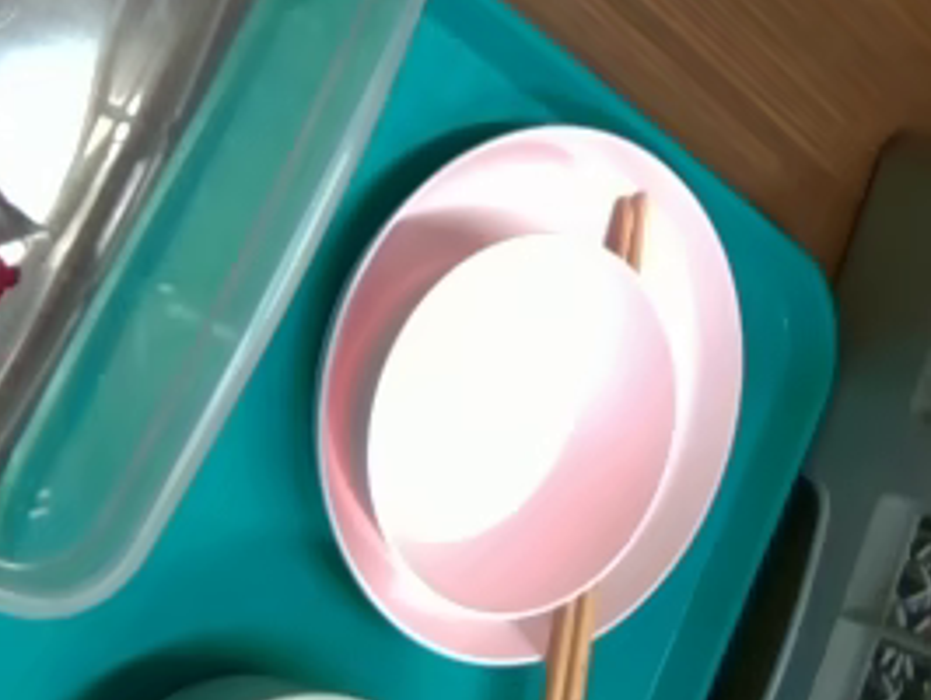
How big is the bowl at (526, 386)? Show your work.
Physical size: about 12.5 cm
Edges: (521, 239), (521, 614)
Apparent size = 614 - 239 = 375 px
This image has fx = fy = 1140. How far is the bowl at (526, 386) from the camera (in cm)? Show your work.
Depth = focal length * physical size / apparent size = 1140 * 12.5 / 375 = 38.0 cm
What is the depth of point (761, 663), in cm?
46.7
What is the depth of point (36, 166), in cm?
30.4
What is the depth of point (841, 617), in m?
0.46
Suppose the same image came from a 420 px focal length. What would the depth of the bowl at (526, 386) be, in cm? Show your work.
Depth = focal length * physical size / apparent size = 420 * 12.5 / 375 = 14.0 cm
